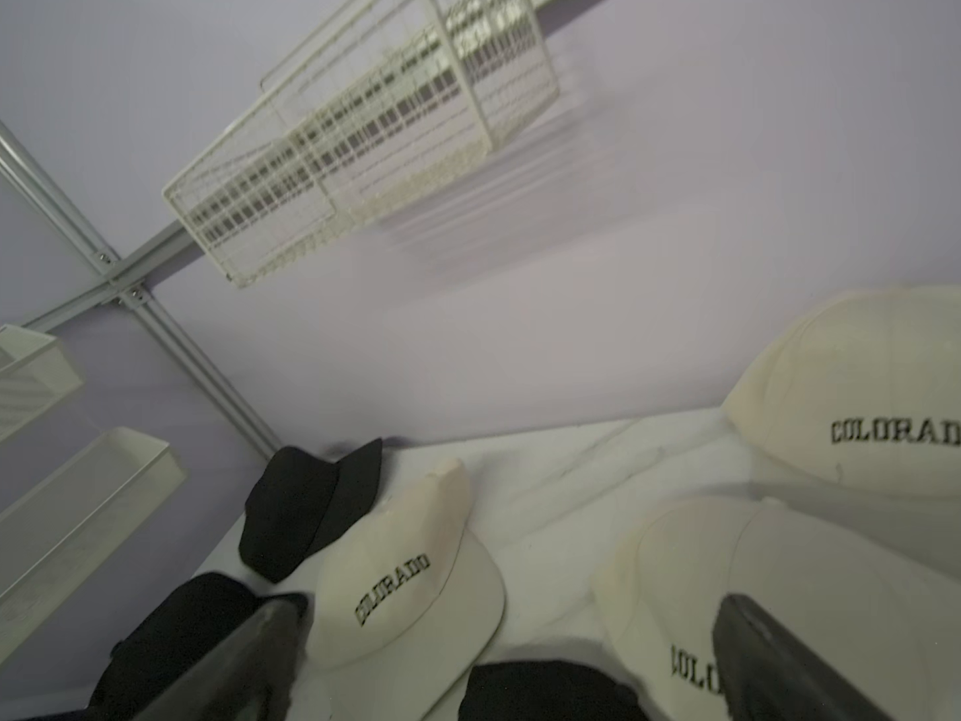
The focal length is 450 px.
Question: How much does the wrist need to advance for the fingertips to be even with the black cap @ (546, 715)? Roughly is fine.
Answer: 10 centimeters

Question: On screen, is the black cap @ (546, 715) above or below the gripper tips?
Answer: Below

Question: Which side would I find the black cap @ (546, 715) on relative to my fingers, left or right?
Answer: Right

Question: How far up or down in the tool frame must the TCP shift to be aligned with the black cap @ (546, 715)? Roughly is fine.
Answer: 22 centimeters down

